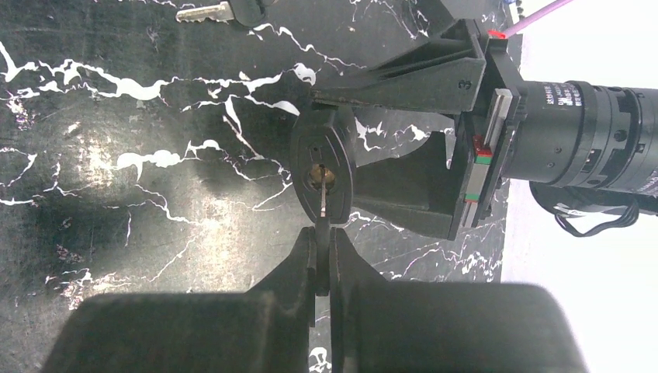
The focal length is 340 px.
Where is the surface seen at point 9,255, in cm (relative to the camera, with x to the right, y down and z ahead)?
(-12.5, 2.5, 13.0)

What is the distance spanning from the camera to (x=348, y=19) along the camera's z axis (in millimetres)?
256

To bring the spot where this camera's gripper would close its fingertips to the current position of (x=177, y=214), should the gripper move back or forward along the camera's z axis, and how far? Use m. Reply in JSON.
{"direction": "forward", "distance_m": 0.027}

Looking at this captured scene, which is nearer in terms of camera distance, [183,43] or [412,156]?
[183,43]

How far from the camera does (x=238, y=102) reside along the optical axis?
196 millimetres

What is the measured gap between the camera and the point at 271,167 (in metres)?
0.218

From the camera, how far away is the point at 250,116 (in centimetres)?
20.2

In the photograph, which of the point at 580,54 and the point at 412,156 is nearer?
the point at 412,156

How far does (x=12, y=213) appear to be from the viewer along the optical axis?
0.129 metres

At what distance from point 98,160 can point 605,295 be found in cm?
69.3

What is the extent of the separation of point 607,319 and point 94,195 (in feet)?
2.308

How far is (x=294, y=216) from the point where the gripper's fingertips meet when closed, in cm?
8.8

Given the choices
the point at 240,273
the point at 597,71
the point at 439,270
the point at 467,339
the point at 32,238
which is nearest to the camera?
the point at 467,339

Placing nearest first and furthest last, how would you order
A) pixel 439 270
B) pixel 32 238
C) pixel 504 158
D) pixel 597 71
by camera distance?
pixel 32 238, pixel 504 158, pixel 439 270, pixel 597 71

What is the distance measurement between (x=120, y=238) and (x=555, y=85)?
237 mm

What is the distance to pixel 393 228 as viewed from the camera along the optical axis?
13.12 inches

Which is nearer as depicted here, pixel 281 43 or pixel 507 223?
pixel 281 43

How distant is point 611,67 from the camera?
51.4 centimetres

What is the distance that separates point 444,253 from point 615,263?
0.320 meters

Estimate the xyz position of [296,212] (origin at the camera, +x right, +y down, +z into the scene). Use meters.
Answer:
(-0.024, 0.016, 0.236)

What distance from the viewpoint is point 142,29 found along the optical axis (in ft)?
0.509

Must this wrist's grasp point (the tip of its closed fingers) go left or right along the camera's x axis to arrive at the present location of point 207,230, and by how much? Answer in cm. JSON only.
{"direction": "left", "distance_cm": 6.1}

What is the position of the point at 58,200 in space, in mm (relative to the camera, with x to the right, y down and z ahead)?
(-113, 4, 139)

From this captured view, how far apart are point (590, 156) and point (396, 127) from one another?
0.170 m

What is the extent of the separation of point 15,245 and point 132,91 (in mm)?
78

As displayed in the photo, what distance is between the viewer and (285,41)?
0.707 ft

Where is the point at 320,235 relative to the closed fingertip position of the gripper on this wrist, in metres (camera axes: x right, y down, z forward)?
(0.005, -0.001, -0.021)
